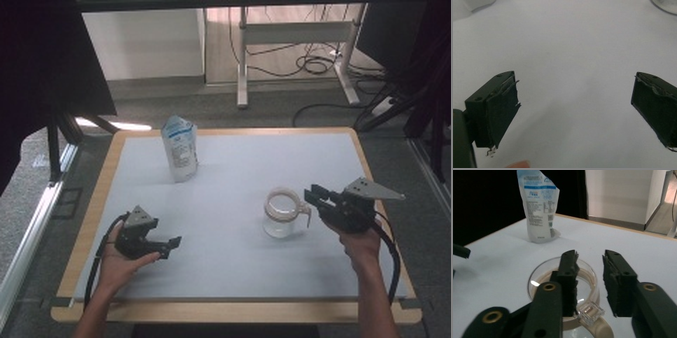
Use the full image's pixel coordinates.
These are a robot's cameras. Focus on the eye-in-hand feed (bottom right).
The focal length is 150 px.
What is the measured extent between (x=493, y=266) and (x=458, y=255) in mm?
79

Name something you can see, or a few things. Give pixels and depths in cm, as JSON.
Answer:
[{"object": "handle", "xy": [594, 324], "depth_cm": 13.5}]

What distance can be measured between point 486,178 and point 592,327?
937mm

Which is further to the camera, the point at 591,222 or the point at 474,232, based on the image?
the point at 474,232

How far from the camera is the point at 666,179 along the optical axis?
6.084ft

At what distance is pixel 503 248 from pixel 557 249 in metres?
0.164

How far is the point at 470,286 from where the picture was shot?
34.4cm

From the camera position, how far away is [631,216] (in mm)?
1627

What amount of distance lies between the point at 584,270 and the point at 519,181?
0.311 metres

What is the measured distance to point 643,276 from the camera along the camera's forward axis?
0.282 meters

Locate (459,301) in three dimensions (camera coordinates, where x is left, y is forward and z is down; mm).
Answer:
(206, 314, 93)

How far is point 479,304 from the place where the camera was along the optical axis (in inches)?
11.83

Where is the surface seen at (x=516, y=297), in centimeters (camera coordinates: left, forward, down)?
(9.1, 29.9, 8.3)

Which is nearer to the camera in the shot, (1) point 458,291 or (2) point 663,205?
(1) point 458,291

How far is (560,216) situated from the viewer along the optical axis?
59.6cm

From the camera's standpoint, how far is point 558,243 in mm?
438

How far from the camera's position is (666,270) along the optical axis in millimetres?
284

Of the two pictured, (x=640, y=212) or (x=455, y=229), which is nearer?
(x=455, y=229)
